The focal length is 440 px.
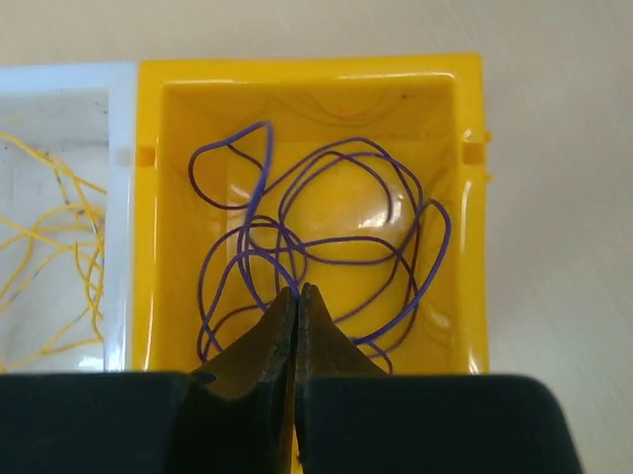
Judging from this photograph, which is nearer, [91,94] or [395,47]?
[91,94]

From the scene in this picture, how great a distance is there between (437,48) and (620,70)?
3.62 inches

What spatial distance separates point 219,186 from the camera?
211 mm

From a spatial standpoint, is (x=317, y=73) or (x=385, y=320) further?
(x=385, y=320)

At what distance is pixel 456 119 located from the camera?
0.15 metres

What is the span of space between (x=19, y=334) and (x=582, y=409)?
29.8 centimetres

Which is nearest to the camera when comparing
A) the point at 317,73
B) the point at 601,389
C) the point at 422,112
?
the point at 317,73

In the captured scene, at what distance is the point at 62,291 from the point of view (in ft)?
0.77

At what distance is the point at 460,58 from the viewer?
5.79 inches

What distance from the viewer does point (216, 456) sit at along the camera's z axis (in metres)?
0.04

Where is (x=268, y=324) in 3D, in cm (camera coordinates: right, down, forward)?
(-1.2, 2.2, 10.6)

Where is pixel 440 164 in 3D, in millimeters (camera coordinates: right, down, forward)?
(49, -28, 171)

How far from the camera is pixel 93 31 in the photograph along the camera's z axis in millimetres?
241

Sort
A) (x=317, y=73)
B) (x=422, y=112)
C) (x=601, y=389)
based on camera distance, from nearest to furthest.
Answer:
(x=317, y=73) → (x=422, y=112) → (x=601, y=389)

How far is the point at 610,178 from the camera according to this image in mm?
216

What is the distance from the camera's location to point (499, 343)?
216 millimetres

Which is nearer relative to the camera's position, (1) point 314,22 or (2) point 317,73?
(2) point 317,73

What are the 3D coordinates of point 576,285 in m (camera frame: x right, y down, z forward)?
(0.129, 0.024, 0.214)

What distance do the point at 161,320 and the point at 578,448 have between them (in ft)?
0.68

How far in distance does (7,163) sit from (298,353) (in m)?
0.22

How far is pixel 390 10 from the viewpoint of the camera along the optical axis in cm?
22.8

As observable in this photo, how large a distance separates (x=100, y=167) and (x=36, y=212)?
1.78 inches
